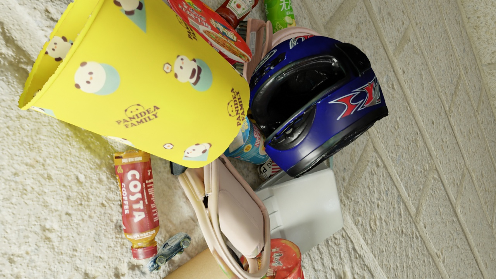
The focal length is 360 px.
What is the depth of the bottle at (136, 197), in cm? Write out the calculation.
Opposite edges: (130, 149), (146, 258)
Real span ~ 18.1 cm
Apparent span = sqrt((146 - 130)**2 + (258 - 149)**2) = 110 px
Distance = focal length * real span / apparent span = 360 * 18.1 / 110 = 59.2 cm
